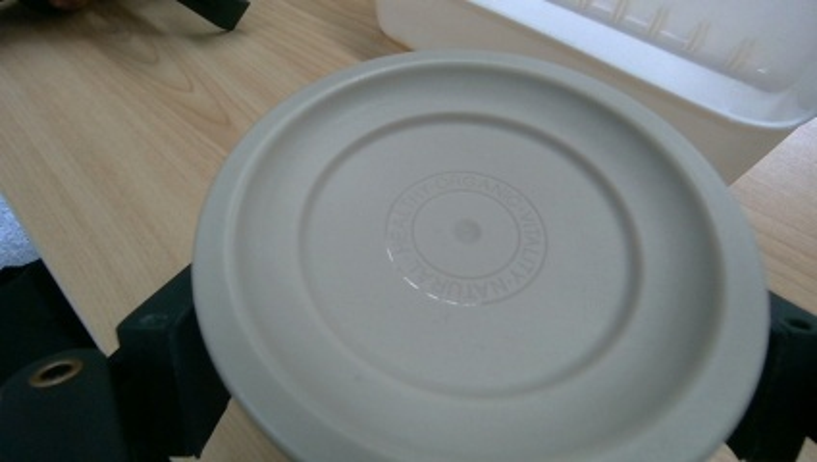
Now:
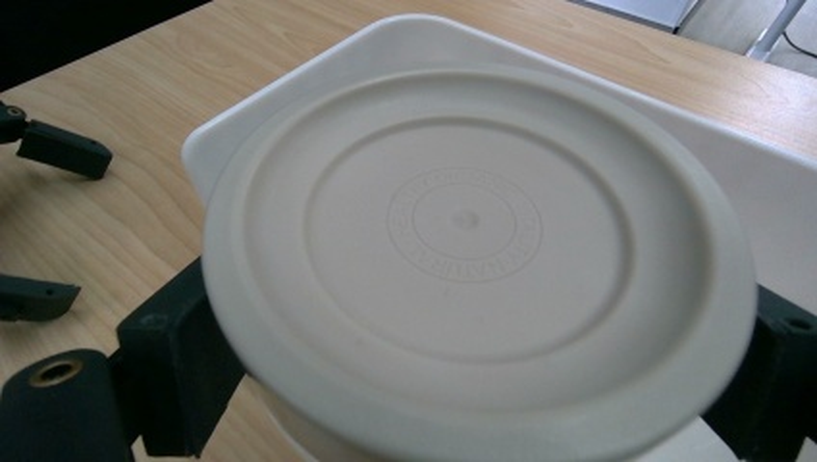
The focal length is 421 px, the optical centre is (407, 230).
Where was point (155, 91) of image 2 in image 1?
out of view
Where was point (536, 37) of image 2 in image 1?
out of view
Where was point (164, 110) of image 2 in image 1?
out of view
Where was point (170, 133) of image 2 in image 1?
out of view
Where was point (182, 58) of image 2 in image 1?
out of view
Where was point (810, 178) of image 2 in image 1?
out of view
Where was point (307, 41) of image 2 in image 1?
out of view
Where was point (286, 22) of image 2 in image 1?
out of view
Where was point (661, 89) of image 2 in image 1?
out of view
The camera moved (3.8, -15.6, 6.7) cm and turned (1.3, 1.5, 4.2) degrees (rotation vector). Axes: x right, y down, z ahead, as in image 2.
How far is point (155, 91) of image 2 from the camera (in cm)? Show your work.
Match in image 1: out of view, so can't triangulate
Depth ≈ 31.4 cm
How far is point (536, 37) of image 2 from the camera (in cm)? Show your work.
Match in image 1: out of view, so can't triangulate
Depth ≈ 35.7 cm
